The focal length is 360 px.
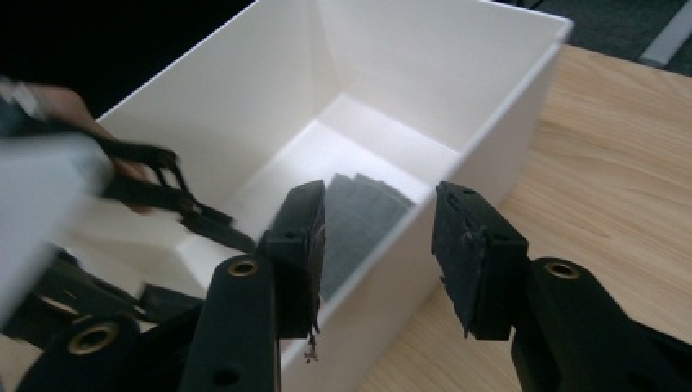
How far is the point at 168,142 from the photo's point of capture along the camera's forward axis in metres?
0.279

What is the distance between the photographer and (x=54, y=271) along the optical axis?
0.469 feet

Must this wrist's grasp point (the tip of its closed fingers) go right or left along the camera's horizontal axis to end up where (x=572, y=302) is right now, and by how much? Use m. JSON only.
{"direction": "right", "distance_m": 0.029}

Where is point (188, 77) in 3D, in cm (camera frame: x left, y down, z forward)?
(11.8, -8.9, 26.6)

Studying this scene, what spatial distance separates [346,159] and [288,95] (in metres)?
0.084

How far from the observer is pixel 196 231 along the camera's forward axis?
0.579 feet

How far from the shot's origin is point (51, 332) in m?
0.142

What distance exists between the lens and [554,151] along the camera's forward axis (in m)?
0.314

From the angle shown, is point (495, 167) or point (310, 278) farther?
point (495, 167)

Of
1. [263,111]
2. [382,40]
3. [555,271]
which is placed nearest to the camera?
[555,271]

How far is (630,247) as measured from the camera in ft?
0.849

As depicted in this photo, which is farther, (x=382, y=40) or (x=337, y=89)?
(x=337, y=89)

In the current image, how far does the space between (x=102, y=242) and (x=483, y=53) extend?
31.3cm

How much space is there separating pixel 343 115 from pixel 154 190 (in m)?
0.249

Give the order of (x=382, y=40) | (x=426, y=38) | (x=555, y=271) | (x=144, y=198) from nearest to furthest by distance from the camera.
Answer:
1. (x=555, y=271)
2. (x=144, y=198)
3. (x=426, y=38)
4. (x=382, y=40)

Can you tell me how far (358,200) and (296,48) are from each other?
151 millimetres

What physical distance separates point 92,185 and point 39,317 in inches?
2.22

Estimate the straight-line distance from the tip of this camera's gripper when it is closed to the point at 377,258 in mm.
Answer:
36

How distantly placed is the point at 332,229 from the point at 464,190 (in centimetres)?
21.1

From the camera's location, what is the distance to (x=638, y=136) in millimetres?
304

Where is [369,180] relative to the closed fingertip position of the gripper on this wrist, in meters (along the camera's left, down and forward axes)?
(-0.013, -0.020, 0.214)

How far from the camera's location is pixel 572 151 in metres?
0.310

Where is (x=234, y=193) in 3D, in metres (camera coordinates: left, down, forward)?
(0.110, -0.002, 0.351)

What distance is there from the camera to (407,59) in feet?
0.944

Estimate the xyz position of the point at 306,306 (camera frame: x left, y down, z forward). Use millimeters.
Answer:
(8, 24, 76)

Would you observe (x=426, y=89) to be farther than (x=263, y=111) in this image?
No

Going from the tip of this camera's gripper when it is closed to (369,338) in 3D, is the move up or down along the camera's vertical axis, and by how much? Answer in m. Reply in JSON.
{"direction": "down", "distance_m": 0.075}
